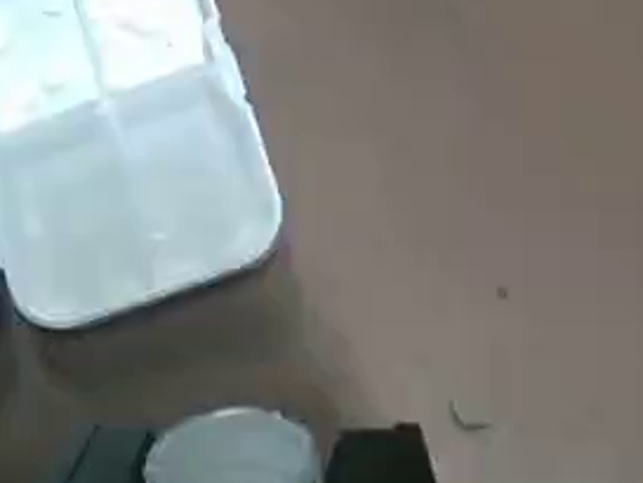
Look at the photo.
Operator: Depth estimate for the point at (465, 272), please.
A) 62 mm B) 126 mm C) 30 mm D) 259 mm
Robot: D
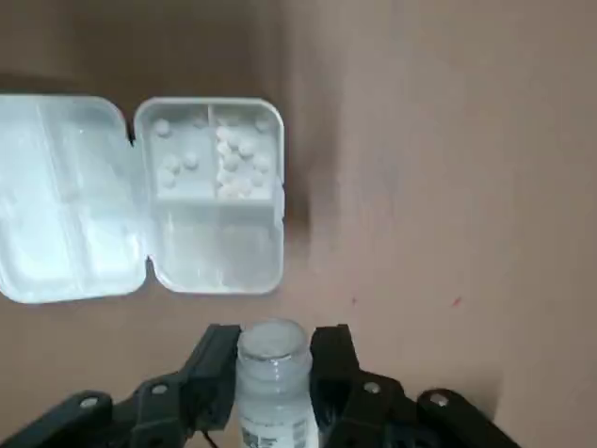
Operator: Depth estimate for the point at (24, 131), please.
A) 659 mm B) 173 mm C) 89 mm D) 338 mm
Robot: B
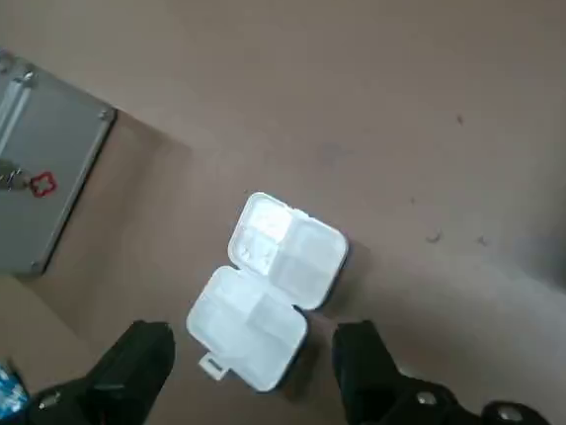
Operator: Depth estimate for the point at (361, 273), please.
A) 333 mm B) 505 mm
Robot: A
